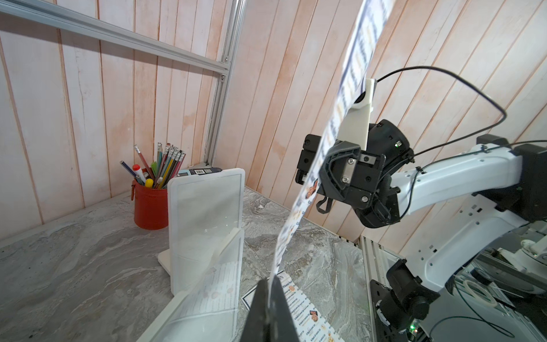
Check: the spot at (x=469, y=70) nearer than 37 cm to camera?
No.

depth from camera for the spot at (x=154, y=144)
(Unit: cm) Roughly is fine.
62

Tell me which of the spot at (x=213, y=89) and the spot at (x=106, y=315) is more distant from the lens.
spot at (x=213, y=89)

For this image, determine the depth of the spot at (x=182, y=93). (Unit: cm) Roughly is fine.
65

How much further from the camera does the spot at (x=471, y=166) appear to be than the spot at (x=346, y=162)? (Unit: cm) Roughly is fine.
10

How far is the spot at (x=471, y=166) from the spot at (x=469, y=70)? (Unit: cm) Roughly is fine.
42

